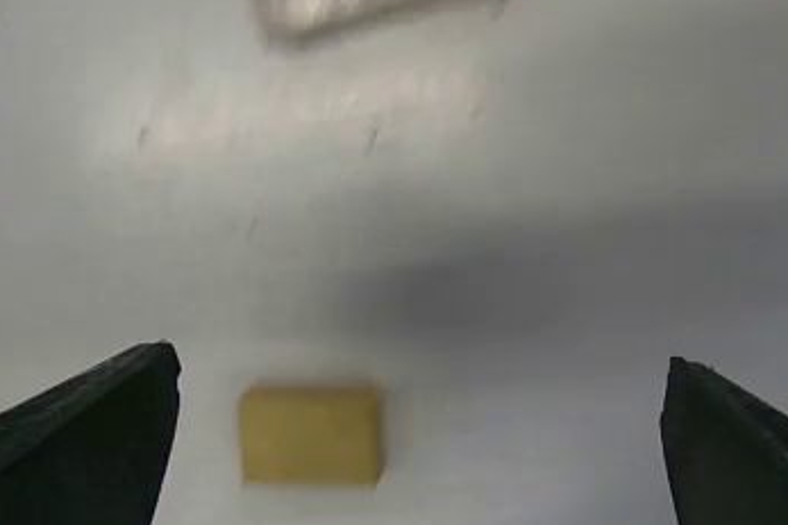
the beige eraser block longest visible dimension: 3 cm
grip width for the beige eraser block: 2 cm
